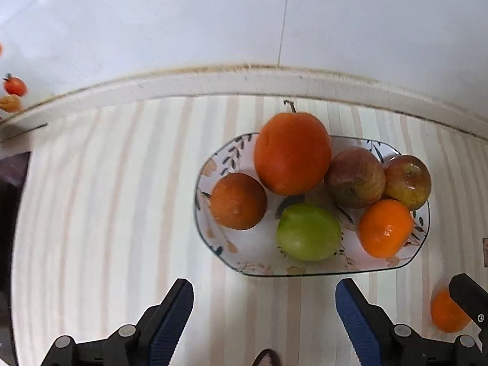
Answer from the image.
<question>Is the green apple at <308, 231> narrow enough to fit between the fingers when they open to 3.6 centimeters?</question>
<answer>No.</answer>
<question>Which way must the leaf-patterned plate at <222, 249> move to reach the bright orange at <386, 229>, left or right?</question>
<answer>right</answer>
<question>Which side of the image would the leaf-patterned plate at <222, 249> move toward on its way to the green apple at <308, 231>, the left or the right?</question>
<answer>right</answer>
